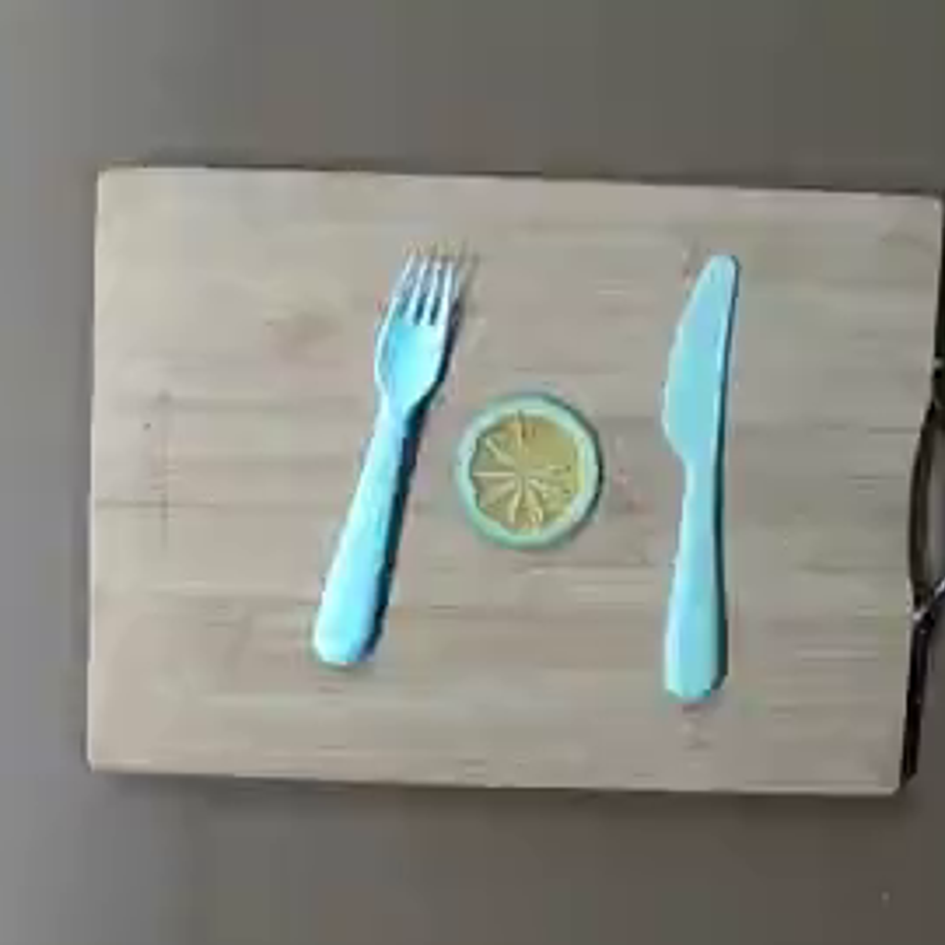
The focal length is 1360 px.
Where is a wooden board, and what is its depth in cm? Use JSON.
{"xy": [211, 642], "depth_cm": 55.3}
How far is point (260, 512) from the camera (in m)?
0.547
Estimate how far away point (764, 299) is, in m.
0.538
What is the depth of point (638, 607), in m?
0.548
